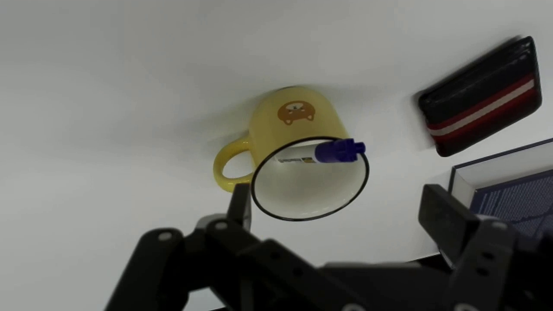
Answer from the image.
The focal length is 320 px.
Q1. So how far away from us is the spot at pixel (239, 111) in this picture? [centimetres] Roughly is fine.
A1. 30 cm

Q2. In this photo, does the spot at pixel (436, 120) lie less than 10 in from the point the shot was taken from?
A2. No

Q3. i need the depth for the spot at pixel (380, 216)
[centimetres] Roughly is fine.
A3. 45 cm

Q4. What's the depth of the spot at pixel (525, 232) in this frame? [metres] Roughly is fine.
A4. 0.45 m

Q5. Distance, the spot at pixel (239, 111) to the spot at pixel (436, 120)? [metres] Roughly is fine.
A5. 0.19 m

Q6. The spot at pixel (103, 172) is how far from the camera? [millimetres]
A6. 324 mm

